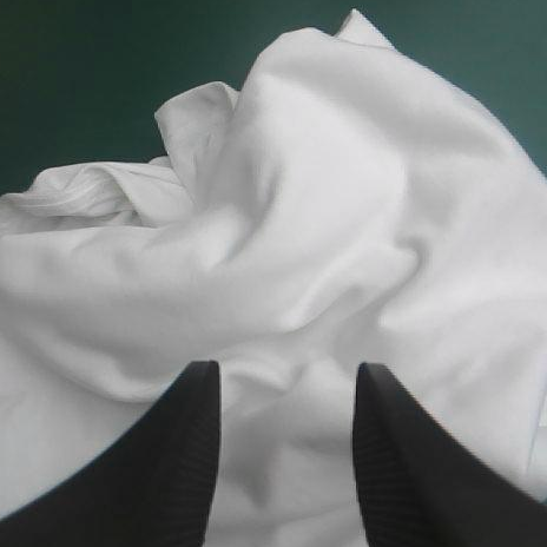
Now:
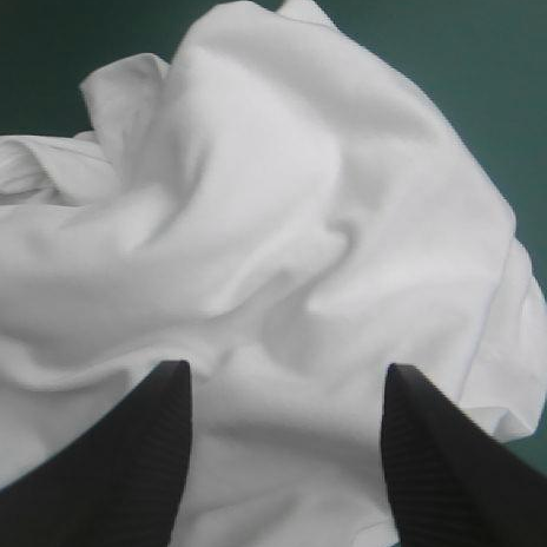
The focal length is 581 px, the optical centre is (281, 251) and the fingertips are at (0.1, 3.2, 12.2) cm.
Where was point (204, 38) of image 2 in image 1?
[272, 65]
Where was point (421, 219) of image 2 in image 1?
[491, 236]
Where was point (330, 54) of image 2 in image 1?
[393, 76]
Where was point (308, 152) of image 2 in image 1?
[375, 171]
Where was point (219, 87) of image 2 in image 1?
[288, 112]
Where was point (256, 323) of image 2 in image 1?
[329, 338]
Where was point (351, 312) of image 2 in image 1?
[423, 328]
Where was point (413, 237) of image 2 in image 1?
[483, 254]
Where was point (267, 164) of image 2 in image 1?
[335, 184]
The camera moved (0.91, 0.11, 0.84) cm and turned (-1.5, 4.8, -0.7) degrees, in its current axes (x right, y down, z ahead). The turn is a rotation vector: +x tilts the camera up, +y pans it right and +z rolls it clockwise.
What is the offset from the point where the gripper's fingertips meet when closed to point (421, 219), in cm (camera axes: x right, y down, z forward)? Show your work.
Match in image 1: (491, 236)
Lens distortion: small
Corrected for the turn = (491, 236) rotated by (1.5, -4.8, 0.7) degrees = (438, 224)
Disparity in x = 438 − 421 = 17 px
Pixels from centre = 438 − 281 = 157 px
Depth = (focal length × move right − pixels from centre × move ahead) / disparity = (581 × 0.91 − 157 × 0.84) / 17 = (528.71 − 131.88) / 17 = 396.83 / 17 = 23.3 cm
Right of the camera = (x − centre x) × depth / focal length = (421 − 281) × 23.3 / 581 = 5.6 cm
Down from the camera = (y − centre y) × depth / focal length = (219 − 251) × 23.3 / 581 = -1.3 cm
From the fingertips = (right, down, depth) − fingertips = (5.6, -1.3, 23.3) − (0.1, 3.2, 12.2) = (5.5, -4.5, 11.1) cm
If I closed now, would that point be between the fingertips? no
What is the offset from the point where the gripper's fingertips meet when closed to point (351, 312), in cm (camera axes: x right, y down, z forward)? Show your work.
Match in image 1: (423, 328)
Lens distortion: small
Corrected for the turn = (423, 328) rotated by (1.5, -4.8, 0.7) degrees = (371, 313)
Disparity in x = 371 − 351 = 20 px
Pixels from centre = 371 − 281 = 90 px
Depth = (focal length × move right − pixels from centre × move ahead) / disparity = (581 × 0.91 − 90 × 0.84) / 20 = (528.71 − 75.6) / 20 = 453.11 / 20 = 22.7 cm
Right of the camera = (x − centre x) × depth / focal length = (351 − 281) × 22.7 / 581 = 2.7 cm
Down from the camera = (y − centre y) × depth / focal length = (312 − 251) × 22.7 / 581 = 2.4 cm
From the fingertips = (right, down, depth) − fingertips = (2.7, 2.4, 22.7) − (0.1, 3.2, 12.2) = (2.6, -0.8, 10.5) cm
If I closed now, would that point be between the fingertips? no
